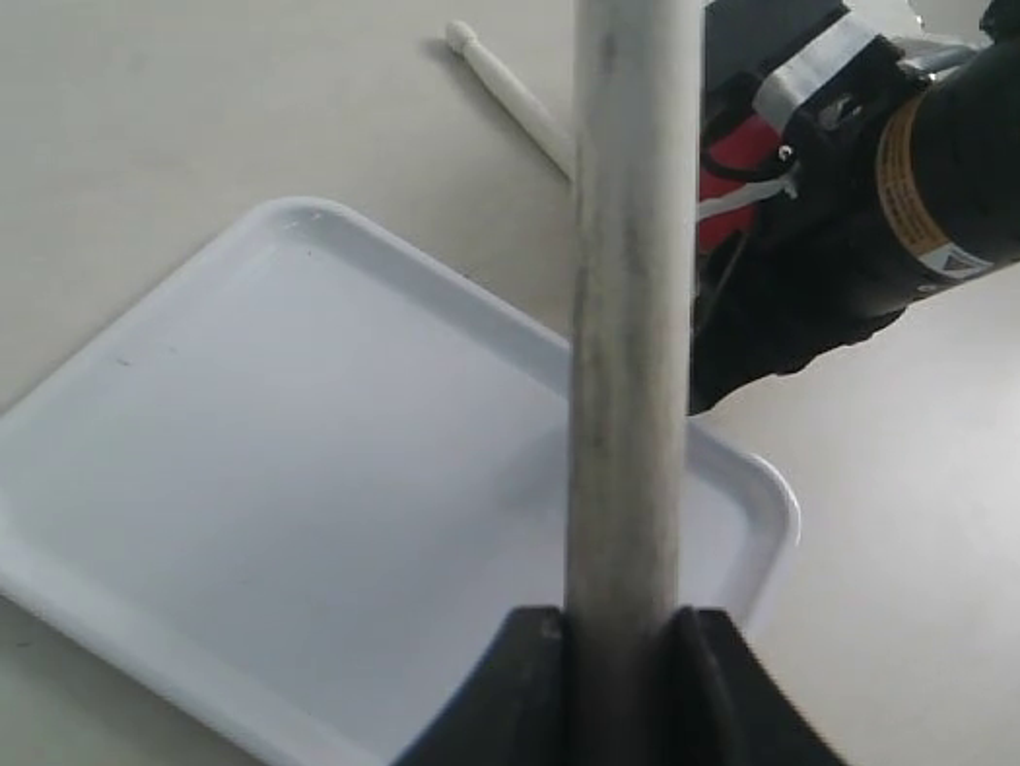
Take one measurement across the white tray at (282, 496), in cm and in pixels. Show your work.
Physical size ≈ 19.5 cm
Opposite edges: (161, 694), (437, 264)
Size in pixels = √((437 - 161)² + (694 - 264)²) = 511 px
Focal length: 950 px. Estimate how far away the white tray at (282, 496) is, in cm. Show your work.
Depth = focal length · physical size / size in pixels = 950 · 19.5 / 511 = 36.3 cm
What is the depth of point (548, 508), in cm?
37.0
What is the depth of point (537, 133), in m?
0.468
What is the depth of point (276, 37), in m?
0.464
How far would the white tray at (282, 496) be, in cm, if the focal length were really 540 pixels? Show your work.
Depth = focal length · physical size / size in pixels = 540 · 19.5 / 511 = 20.6 cm
